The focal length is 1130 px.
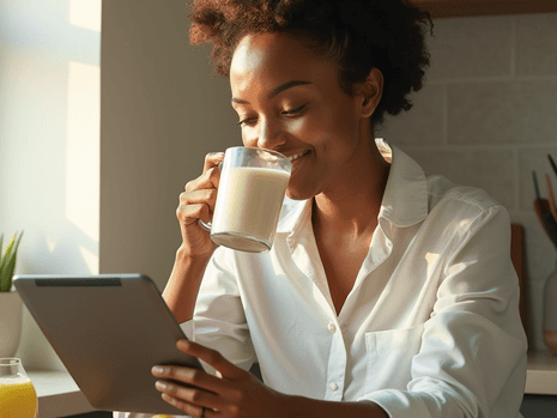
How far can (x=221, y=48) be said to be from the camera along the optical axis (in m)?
1.98

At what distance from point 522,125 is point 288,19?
1.50 m

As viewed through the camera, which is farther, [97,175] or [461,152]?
[461,152]

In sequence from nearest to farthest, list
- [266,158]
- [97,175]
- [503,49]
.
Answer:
1. [266,158]
2. [97,175]
3. [503,49]

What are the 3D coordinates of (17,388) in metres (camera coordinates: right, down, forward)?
(-0.34, 0.23, 1.46)

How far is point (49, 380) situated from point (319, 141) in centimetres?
90

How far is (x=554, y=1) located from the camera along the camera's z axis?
9.64ft

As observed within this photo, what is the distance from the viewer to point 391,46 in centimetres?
192

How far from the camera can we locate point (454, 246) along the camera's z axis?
1753 mm

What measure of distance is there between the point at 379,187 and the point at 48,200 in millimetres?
886

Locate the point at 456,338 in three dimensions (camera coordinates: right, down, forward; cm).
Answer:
(25, 18, 157)

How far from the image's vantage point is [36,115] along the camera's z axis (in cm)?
253

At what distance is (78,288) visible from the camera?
1294 millimetres

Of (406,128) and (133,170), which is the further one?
(406,128)

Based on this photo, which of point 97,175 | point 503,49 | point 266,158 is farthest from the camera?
point 503,49

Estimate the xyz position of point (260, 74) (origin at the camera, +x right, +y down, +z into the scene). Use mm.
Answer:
(-28, -211, 1770)

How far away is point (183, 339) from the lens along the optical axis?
4.19 feet

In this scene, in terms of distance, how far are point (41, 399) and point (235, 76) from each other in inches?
27.9

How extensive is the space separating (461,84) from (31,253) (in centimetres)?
134

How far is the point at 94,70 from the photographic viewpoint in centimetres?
247

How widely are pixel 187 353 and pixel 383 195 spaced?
69cm

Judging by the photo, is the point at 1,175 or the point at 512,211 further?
the point at 512,211

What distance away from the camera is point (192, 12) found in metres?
2.02
